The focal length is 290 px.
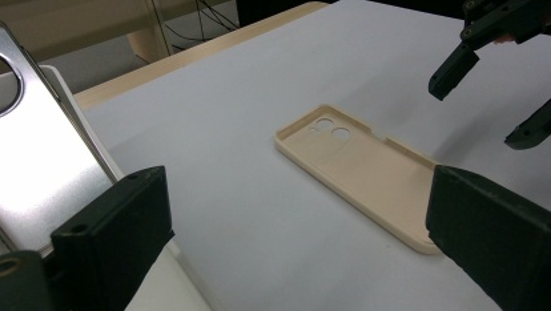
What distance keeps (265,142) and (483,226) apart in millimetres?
231

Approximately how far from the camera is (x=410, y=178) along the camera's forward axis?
0.809 feet

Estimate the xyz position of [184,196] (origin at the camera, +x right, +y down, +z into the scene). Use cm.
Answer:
(-7.8, 3.5, 24.6)

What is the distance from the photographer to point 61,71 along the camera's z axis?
192.9cm

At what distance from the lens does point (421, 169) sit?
0.25 m

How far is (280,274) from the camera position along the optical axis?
0.19m

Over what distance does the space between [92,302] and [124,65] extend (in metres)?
2.22

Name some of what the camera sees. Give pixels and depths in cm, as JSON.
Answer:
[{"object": "beige phone case", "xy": [365, 173], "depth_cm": 25.3}, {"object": "silver phone", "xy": [33, 162], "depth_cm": 21.3}]

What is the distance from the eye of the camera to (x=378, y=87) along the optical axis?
352mm

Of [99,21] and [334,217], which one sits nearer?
[334,217]

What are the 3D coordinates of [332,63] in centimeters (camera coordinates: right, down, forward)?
(7.9, -12.9, 40.3)

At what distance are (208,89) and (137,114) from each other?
9.0 centimetres

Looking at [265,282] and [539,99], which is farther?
[539,99]

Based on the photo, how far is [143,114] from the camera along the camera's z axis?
1.105ft

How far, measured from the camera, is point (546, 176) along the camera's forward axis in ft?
0.79

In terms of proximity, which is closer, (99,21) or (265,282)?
(265,282)

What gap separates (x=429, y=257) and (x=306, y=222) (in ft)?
0.28

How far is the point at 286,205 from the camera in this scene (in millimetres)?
233
